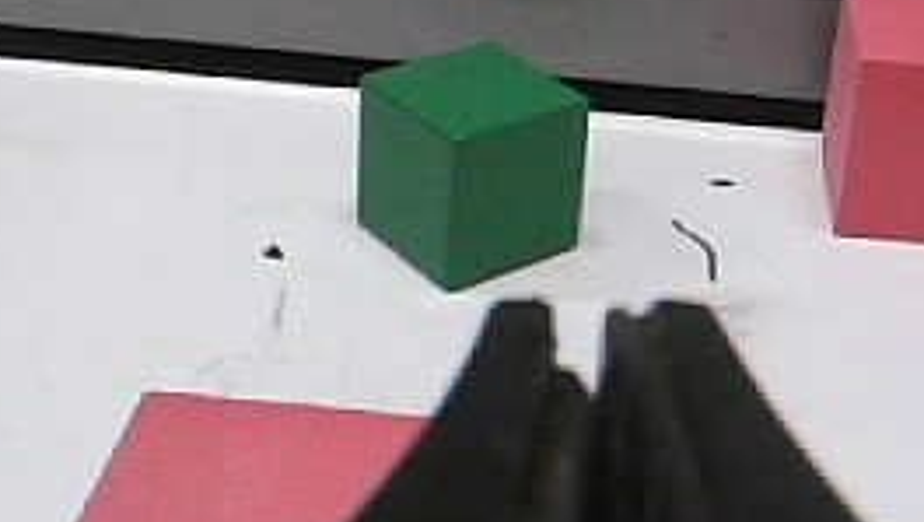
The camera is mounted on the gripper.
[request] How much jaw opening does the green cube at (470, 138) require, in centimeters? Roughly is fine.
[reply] 6
